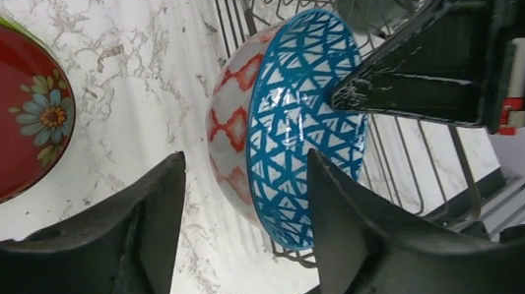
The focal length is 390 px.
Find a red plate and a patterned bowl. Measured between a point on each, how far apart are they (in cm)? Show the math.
Red plate: pixel (2, 105), depth ≈ 29.8 cm
Patterned bowl: pixel (269, 115), depth ≈ 22.3 cm
Difference in the image plane ≈ 20.4 cm
Depth difference = 29.8 - 22.3 = 7.5 cm
Distance = √(difference in the image plane² + depth difference²) = √(20.4² + 7.5²) = 21.7 cm
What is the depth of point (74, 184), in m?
0.328
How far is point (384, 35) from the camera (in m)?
0.609
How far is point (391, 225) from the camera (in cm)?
7.7
